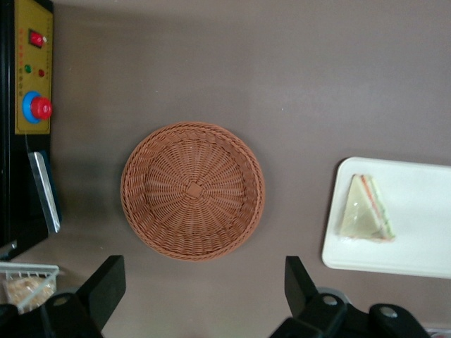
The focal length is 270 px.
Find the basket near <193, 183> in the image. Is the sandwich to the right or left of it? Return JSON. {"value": "right"}
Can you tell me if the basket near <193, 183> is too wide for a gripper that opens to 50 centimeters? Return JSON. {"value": false}
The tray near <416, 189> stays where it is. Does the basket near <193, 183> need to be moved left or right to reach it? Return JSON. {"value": "right"}
